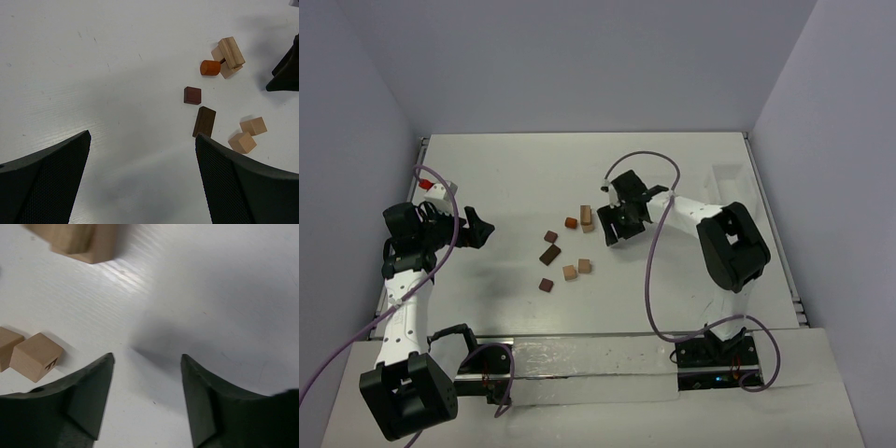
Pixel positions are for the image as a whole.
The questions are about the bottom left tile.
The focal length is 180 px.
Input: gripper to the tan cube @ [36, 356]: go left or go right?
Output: That's left.
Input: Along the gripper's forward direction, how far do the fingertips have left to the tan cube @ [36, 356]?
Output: Looks like 0.9 cm.
